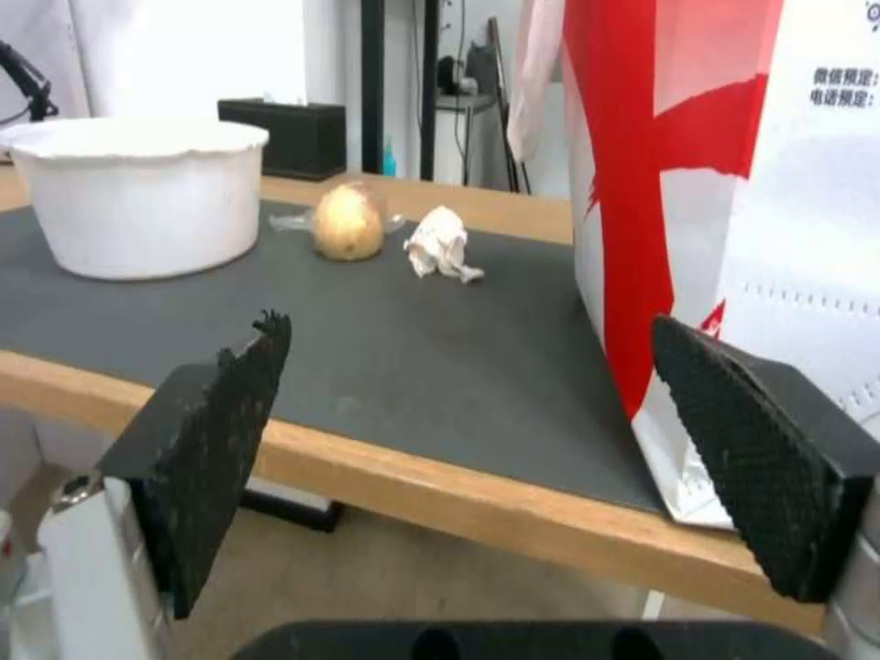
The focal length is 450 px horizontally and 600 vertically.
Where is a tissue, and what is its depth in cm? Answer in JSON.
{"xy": [435, 246], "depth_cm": 48.3}
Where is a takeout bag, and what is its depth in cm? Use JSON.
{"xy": [722, 125], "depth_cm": 19.3}
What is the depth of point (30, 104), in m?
0.844
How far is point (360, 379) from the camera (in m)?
0.330
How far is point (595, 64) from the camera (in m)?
0.249
